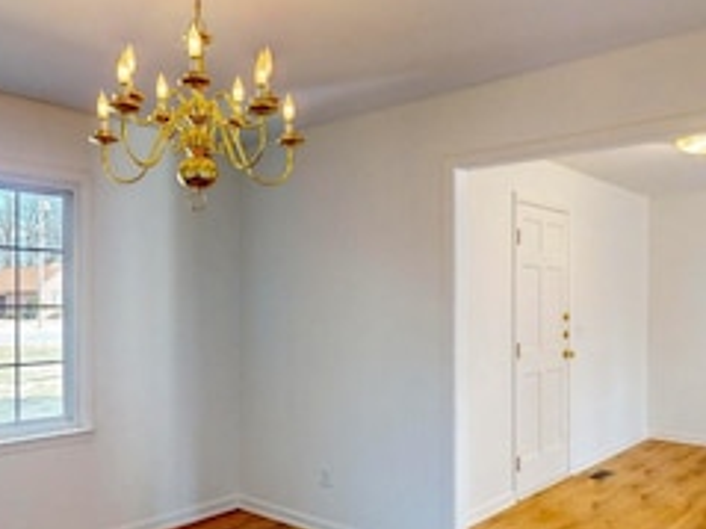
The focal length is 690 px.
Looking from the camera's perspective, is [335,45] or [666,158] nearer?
[335,45]

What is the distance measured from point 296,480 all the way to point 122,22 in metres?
2.78

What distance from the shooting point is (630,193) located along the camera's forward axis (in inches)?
268

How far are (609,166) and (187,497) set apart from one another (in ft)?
12.6

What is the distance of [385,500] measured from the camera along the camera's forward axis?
12.3 feet

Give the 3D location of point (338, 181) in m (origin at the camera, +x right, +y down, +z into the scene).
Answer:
(-0.13, -0.46, 4.02)

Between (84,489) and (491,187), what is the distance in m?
3.04

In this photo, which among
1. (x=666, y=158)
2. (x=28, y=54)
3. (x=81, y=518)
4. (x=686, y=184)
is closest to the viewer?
(x=28, y=54)

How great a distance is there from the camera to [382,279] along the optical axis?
12.5ft

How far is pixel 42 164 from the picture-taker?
11.0ft

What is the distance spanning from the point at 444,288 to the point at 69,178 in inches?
80.0

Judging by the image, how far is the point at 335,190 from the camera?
4026 mm

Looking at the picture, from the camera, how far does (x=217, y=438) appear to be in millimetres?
4234

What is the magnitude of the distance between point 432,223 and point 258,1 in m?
1.59

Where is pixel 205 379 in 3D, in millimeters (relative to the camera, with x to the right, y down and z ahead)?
(-964, 733, 4181)

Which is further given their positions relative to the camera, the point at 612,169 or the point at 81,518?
the point at 612,169

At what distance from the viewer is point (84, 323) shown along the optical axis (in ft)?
11.6

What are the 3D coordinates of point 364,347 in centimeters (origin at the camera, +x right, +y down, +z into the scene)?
(2, 47, 387)

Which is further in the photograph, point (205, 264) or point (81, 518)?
point (205, 264)

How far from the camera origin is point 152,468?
382 centimetres

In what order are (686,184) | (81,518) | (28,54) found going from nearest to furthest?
(28,54)
(81,518)
(686,184)

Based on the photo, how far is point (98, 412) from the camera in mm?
3563

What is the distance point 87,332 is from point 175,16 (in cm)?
183
